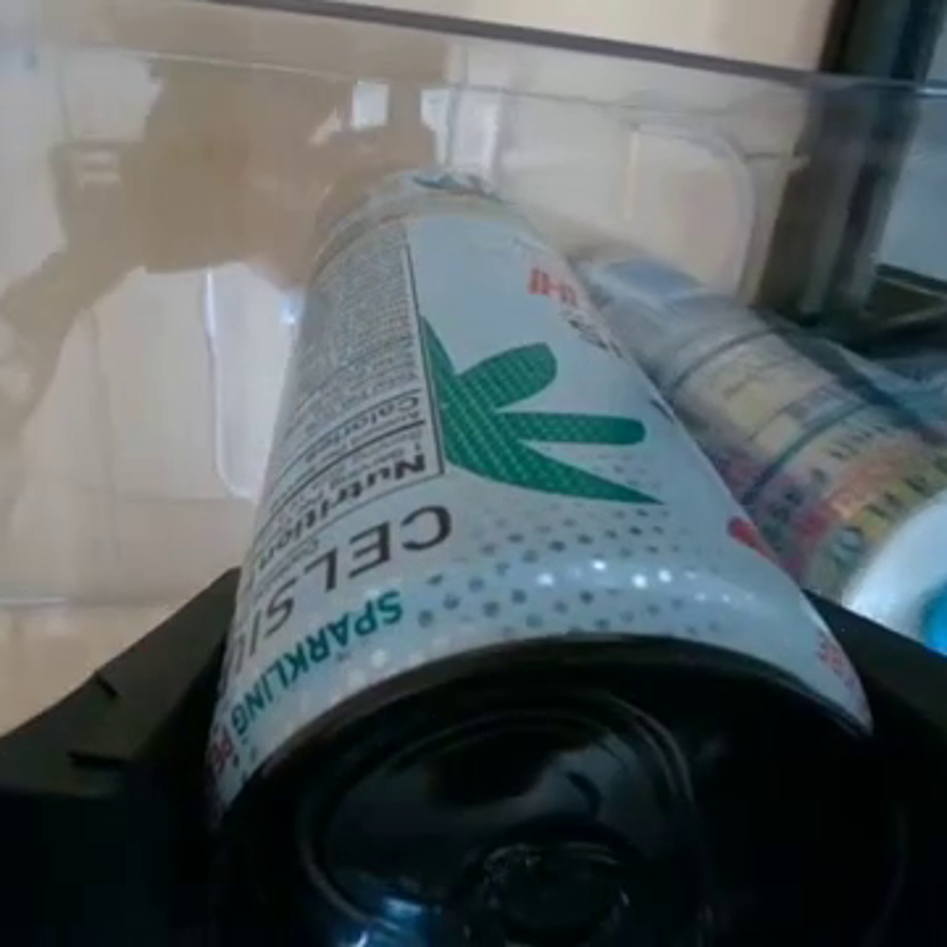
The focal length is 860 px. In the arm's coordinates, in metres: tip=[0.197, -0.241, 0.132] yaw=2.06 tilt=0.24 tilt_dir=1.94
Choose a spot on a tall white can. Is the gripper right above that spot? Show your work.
Tall white can: pixel (474, 501)
Spot straight below the gripper: (500, 620)
Offset right in the image: about -0.012 m
Offset up in the image: about 0.029 m
Image right, in the arm's axes = (cos(yaw), sin(yaw)) = (cos(2.06), sin(2.06)) = (-0.470, 0.883)
Image up, in the arm's axes = (-sin(yaw), cos(yaw)) = (-0.883, -0.470)
Move = offset right * image right + offset up * image up = -0.012 * (-0.470, 0.883) + 0.029 * (-0.883, -0.470) = (-0.020, -0.024) m
Target = tip + move = (0.197, -0.241) + (-0.020, -0.024) = (0.177, -0.265) m
Distance to move = sqrt((-0.020)^2 + (-0.024)^2) = 0.031 m
Lined up (within 0.02 m)? 0.031 >= 0.02, so no
